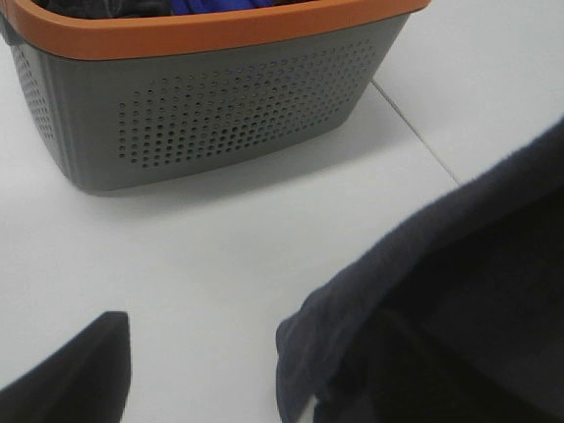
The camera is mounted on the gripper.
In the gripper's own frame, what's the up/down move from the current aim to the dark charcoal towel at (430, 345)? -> To line the gripper up with the dark charcoal towel at (430, 345) in its own frame, it must move 1.4 cm up.
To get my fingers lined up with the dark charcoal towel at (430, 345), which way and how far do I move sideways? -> The lateral offset of the dark charcoal towel at (430, 345) from the gripper fingertips is 3.5 cm to the right.
